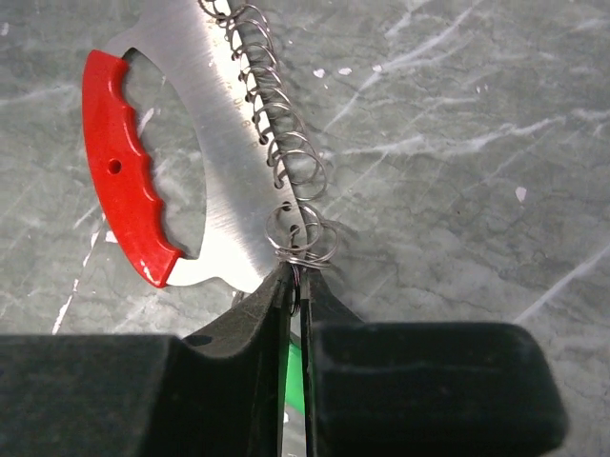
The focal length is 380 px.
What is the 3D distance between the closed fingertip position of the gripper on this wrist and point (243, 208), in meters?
0.04

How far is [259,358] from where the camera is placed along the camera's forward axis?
5.2 centimetres

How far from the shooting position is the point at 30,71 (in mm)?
191

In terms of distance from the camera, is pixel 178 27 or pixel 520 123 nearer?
pixel 520 123

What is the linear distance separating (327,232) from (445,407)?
12.5 cm

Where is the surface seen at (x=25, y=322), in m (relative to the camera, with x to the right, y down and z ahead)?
(-0.144, 0.049, 0.186)

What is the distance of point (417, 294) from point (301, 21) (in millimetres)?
124

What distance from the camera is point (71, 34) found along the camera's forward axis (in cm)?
18.6

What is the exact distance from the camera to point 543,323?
0.446ft

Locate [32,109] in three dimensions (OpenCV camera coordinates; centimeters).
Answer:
(-14.3, -6.0, 19.0)

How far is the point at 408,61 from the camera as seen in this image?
0.15 m

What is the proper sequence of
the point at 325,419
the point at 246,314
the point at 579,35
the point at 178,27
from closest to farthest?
1. the point at 325,419
2. the point at 246,314
3. the point at 579,35
4. the point at 178,27

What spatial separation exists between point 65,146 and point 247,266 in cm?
11.3

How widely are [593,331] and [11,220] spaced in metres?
0.26

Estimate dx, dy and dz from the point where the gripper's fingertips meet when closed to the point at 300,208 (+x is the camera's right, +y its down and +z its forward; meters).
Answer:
(-0.002, -0.024, 0.007)

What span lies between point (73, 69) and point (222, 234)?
0.12 meters

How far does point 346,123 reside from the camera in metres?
0.15

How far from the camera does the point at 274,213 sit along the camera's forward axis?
159mm

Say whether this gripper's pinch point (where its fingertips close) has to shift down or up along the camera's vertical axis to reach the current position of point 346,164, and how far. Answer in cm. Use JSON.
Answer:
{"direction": "up", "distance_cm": 4.2}

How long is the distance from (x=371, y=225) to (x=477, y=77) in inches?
2.76

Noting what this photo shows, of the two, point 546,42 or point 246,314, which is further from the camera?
point 546,42

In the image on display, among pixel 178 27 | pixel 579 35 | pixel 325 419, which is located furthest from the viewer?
pixel 178 27

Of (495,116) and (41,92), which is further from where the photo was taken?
(41,92)

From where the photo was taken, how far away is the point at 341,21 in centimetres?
15.6

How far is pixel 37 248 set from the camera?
7.33 inches

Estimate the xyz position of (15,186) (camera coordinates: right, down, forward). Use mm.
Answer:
(-152, -20, 191)

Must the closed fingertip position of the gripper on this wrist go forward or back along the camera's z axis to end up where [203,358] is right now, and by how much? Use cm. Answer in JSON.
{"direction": "back", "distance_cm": 11.1}
